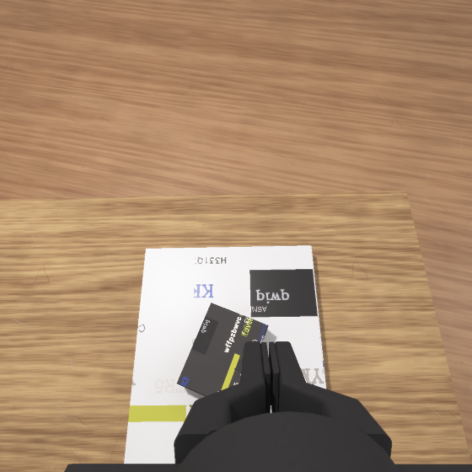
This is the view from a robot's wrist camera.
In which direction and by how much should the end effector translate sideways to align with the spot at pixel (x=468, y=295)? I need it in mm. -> 197 millimeters right, roughly.
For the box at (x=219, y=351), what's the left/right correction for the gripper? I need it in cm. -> 2.7 centimeters left, approximately.
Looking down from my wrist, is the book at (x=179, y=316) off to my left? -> Yes.
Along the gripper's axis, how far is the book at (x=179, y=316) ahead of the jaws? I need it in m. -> Around 0.132 meters forward.
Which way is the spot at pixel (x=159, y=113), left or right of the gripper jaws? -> I'm going with left.
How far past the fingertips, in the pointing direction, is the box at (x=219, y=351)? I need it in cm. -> Close to 9.6 centimeters.
